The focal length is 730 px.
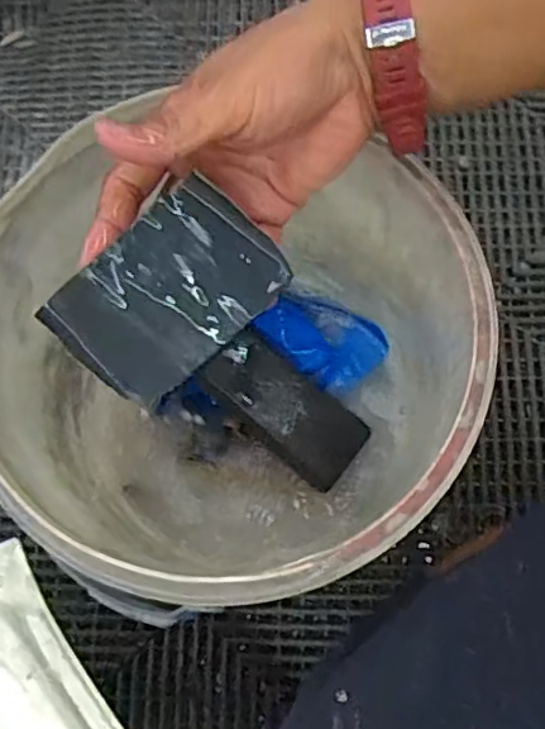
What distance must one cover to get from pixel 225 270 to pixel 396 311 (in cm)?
22.9

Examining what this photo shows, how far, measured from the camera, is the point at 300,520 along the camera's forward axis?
0.577 metres

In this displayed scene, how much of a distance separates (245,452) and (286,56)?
35.2 cm

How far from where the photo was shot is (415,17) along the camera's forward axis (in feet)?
1.054

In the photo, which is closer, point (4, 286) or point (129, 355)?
point (129, 355)

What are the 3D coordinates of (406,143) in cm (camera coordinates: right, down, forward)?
(6.7, -11.0, 36.1)

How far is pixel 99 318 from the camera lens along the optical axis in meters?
0.349

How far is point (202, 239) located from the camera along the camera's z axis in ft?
1.113

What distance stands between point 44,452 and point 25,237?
5.32 inches

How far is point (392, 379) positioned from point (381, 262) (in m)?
0.123

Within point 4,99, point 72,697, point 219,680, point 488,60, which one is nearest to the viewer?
point 488,60

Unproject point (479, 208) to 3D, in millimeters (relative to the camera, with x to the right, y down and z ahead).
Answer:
(215, -162, 749)

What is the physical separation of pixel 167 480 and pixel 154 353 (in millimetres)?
257

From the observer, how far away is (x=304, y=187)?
1.233ft

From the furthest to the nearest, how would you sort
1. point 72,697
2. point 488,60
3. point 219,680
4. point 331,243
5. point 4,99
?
point 4,99 → point 219,680 → point 331,243 → point 72,697 → point 488,60

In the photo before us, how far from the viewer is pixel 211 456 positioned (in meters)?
0.601

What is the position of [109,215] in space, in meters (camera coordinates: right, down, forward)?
(-0.076, -0.069, 0.342)

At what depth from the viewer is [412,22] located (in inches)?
12.62

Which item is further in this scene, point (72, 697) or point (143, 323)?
point (72, 697)

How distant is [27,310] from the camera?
18.50 inches

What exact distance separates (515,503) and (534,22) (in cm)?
45.1

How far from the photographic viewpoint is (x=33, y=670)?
1.455ft

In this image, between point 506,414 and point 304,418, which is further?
point 506,414
